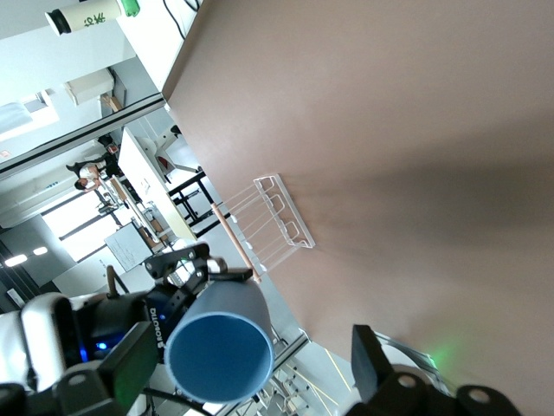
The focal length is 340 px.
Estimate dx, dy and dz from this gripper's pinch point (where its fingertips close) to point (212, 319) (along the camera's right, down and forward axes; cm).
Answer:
(-5.7, 5.3, 17.8)

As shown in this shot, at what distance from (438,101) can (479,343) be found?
1.550 feet

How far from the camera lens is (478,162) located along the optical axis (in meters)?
0.434

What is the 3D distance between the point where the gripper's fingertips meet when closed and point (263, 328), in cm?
12.8

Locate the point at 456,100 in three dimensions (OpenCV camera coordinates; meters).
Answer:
(0.219, -0.135, 0.411)

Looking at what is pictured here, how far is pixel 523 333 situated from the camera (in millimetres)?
529

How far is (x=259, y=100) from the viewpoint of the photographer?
2.494 feet

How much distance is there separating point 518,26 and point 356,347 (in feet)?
1.187

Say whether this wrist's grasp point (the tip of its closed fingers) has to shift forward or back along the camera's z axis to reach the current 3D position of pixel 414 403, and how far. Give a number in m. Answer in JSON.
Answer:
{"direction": "back", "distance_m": 0.070}

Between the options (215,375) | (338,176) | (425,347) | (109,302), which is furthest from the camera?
(425,347)

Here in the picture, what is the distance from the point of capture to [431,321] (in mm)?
710

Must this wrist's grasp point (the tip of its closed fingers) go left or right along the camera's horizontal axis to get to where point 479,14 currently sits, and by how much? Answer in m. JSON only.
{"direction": "right", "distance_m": 0.218}

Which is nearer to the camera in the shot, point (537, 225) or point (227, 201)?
point (537, 225)

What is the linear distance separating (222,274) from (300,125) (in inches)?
16.33

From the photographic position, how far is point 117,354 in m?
0.121

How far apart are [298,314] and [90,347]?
120.0cm

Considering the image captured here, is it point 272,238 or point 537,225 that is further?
point 272,238

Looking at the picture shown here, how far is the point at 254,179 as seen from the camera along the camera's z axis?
1016 mm

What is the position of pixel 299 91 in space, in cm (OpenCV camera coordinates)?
(3.9, -22.3, 63.3)

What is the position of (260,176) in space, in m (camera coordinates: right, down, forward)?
(-0.053, -0.096, 0.976)

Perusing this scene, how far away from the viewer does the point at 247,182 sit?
107.8cm

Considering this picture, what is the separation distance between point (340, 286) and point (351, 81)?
24.16 inches

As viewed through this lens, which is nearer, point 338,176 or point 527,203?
point 527,203

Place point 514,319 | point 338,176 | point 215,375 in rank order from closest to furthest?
point 215,375 → point 514,319 → point 338,176

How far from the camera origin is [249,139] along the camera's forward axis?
0.901m

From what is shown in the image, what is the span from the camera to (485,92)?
38.1 cm

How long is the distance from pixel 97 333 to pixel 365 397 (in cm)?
31.3
